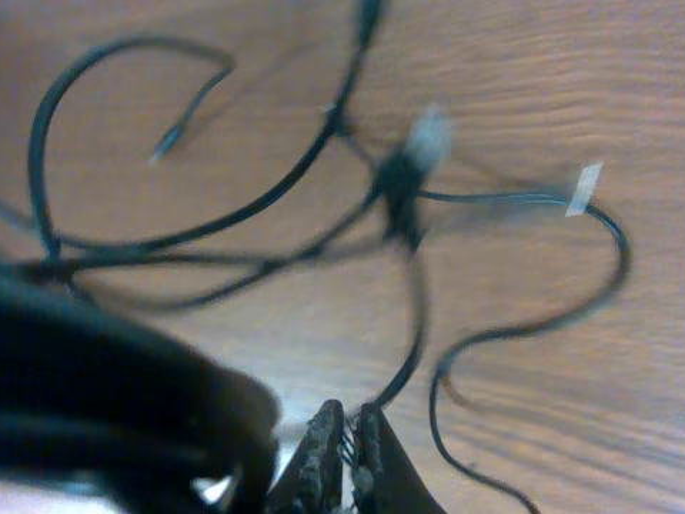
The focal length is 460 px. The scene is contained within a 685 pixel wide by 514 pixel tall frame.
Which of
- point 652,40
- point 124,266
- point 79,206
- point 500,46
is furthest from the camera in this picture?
point 79,206

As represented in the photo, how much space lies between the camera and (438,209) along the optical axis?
0.25m

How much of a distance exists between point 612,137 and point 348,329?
0.17m

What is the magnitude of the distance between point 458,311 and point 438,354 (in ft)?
0.09

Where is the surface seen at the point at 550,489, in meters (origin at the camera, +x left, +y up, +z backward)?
(-0.100, -0.112, -0.220)

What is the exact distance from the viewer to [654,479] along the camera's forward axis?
0.655ft

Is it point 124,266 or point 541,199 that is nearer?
point 541,199

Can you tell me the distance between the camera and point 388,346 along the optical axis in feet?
0.86

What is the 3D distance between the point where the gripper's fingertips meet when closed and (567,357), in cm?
16.4

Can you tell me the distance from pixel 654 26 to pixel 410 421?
0.757 feet

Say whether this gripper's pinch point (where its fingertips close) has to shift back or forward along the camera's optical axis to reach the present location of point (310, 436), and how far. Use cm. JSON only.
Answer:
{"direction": "back", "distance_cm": 1.8}

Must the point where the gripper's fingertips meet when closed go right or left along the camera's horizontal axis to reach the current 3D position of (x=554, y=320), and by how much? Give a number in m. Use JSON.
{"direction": "right", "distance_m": 0.101}

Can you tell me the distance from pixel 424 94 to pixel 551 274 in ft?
0.40

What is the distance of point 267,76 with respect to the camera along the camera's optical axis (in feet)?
1.04

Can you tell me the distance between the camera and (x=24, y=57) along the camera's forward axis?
0.47m

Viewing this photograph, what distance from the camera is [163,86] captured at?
0.37m

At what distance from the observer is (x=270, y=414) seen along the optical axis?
0.30m

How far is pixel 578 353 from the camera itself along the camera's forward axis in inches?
8.55

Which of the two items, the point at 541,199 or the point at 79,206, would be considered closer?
the point at 541,199

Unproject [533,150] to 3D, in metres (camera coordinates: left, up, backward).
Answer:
(-0.097, 0.054, -0.233)

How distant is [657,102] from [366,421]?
215 mm

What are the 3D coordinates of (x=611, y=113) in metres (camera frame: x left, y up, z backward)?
(-0.129, 0.069, -0.216)

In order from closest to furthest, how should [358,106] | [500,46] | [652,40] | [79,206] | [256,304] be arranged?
[652,40] < [500,46] < [358,106] < [256,304] < [79,206]

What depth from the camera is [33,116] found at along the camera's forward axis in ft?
1.49

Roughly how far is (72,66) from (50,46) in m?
0.04

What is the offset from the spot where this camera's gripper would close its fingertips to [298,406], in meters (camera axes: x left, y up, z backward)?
(0.029, -0.059, -0.195)

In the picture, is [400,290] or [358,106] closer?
[400,290]
